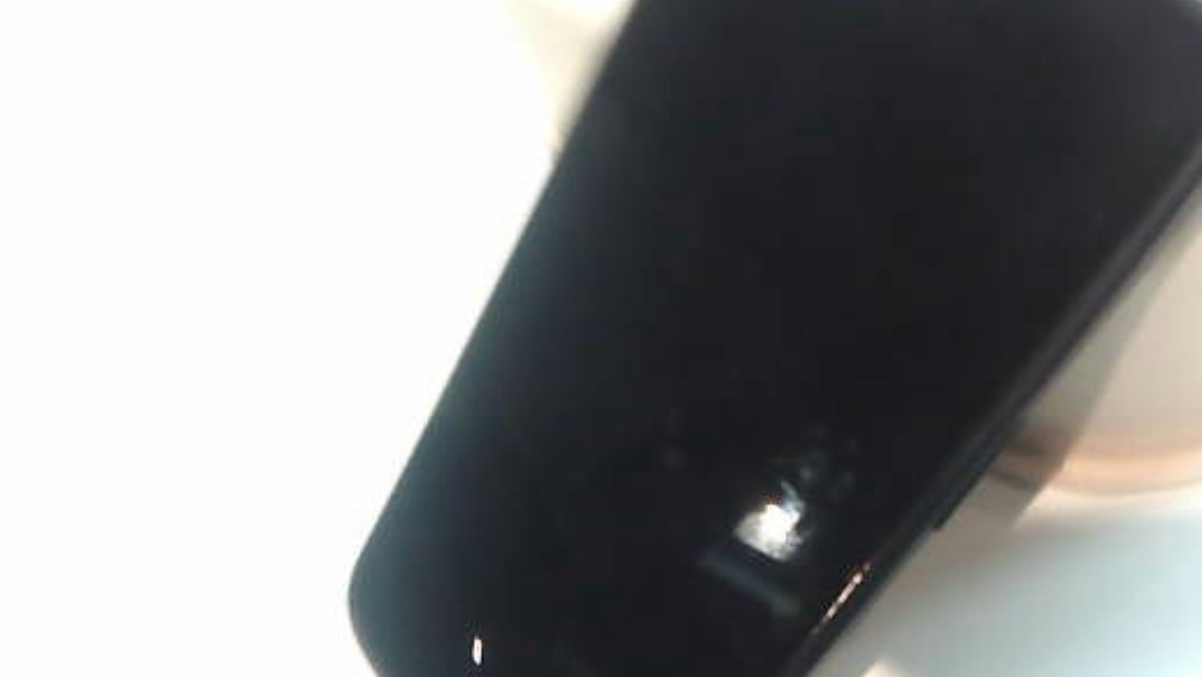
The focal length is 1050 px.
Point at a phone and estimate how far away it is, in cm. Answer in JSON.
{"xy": [893, 122], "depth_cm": 12.7}
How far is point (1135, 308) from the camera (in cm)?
13.0
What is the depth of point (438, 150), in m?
0.26
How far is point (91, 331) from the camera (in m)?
0.31
